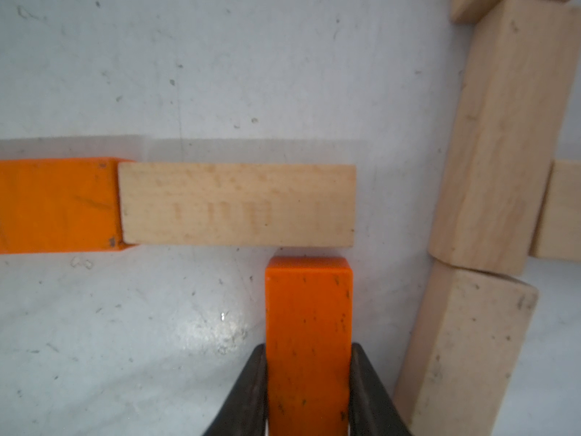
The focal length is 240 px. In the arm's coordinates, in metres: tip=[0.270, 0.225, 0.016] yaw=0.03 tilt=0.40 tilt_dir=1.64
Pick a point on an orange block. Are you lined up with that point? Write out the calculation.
Orange block: at (308, 302)
Where the gripper would land: (310, 357)
Gap right in the picture: about -0.001 m
Gap up in the picture: about 0.026 m
Picture right, in the arm's axes = (cos(yaw), sin(yaw)) = (cos(0.03), sin(0.03)) = (1.000, 0.030)
Picture up, in the arm's axes = (-sin(yaw), cos(yaw)) = (-0.030, 1.000)
Move = gap right * picture right + gap up * picture up = -0.001 * (1.000, 0.030) + 0.026 * (-0.030, 1.000) = (-0.002, 0.026) m
New position = tip + move = (0.270, 0.225) + (-0.002, 0.026) = (0.268, 0.251) m
Distance to move = sqrt((-0.002)^2 + 0.026^2) = 0.026 m
Lined up (within 0.02 m)? 0.026 >= 0.02, so no
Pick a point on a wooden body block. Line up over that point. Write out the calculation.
Wooden body block: at (237, 206)
Where the gripper would land: (310, 357)
Gap right in the picture: about -0.024 m
Gap up in the picture: about 0.055 m
Picture right, in the arm's axes = (cos(yaw), sin(yaw)) = (cos(0.03), sin(0.03)) = (1.000, 0.030)
Picture up, in the arm's axes = (-sin(yaw), cos(yaw)) = (-0.030, 1.000)
Move = gap right * picture right + gap up * picture up = -0.024 * (1.000, 0.030) + 0.055 * (-0.030, 1.000) = (-0.026, 0.054) m
New position = tip + move = (0.270, 0.225) + (-0.026, 0.054) = (0.244, 0.279) m
Distance to move = sqrt((-0.026)^2 + 0.054^2) = 0.060 m
Lined up already (within 0.02 m)? 0.060 >= 0.02, so no
